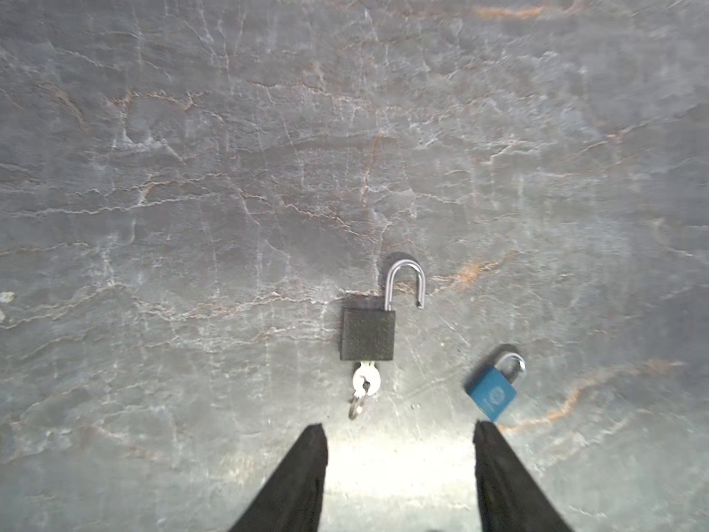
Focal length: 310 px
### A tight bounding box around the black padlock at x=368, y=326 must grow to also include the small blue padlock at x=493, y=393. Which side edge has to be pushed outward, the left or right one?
Right.

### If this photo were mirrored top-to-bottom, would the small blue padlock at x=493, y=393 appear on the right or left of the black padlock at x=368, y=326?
Right.

